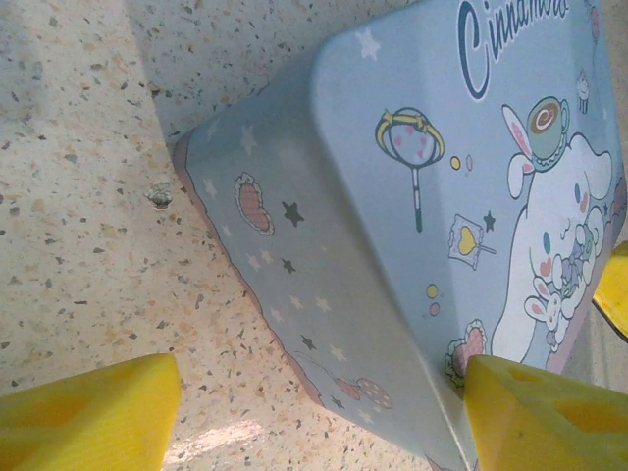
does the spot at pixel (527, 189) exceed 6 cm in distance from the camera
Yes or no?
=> Yes.
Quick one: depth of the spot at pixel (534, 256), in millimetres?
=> Approximately 119 mm.
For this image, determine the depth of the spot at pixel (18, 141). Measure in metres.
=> Approximately 0.098 m.
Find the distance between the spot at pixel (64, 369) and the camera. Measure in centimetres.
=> Approximately 10.4 cm.
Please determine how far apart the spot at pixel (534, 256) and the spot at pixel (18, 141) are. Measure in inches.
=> Approximately 5.9 in.
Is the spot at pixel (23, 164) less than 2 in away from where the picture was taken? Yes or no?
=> No.
